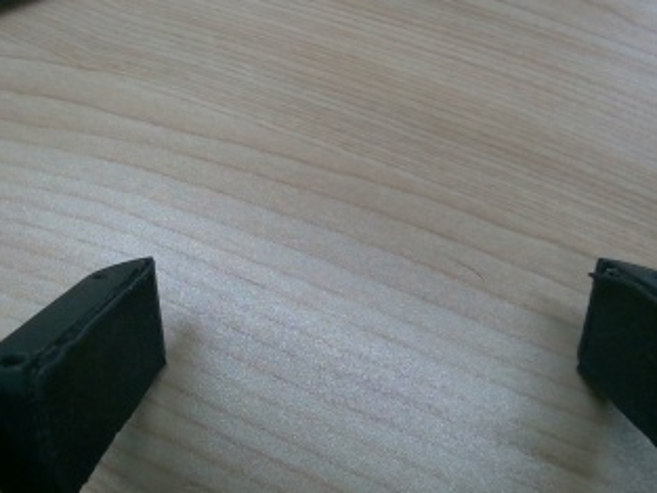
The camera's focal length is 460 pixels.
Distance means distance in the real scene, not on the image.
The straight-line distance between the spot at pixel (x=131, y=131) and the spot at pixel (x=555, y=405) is 124 millimetres.
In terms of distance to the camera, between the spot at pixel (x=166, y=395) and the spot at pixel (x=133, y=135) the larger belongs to the spot at pixel (x=133, y=135).
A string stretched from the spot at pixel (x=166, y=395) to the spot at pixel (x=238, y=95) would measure 84 millimetres.
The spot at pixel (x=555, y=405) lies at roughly 92 millimetres from the camera.
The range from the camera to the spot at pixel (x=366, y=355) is 97 millimetres.
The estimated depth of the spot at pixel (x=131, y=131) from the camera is 126 millimetres.
